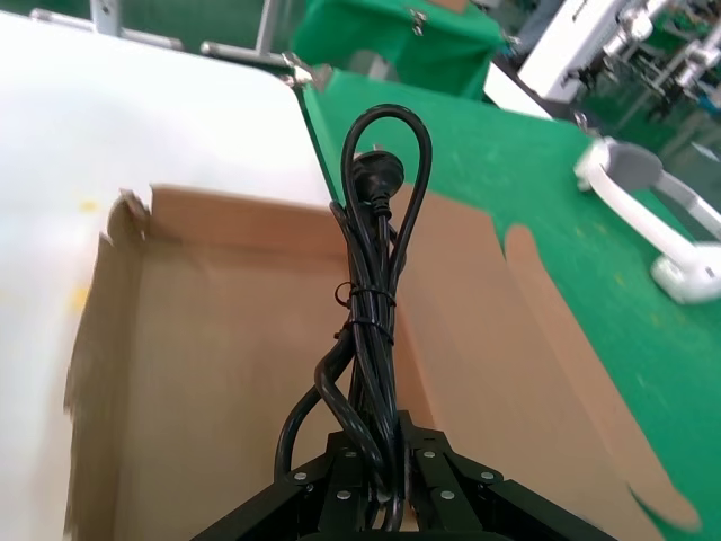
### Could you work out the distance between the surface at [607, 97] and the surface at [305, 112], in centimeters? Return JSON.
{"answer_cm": 426.4}

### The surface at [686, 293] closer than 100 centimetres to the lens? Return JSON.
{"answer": true}

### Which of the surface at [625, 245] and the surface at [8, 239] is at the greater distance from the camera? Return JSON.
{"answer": "surface at [625, 245]"}

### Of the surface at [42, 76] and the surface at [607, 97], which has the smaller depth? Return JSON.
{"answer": "surface at [42, 76]"}

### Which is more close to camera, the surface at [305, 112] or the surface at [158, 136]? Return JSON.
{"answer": "surface at [158, 136]"}

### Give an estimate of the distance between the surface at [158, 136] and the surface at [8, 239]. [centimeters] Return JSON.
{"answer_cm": 16.8}

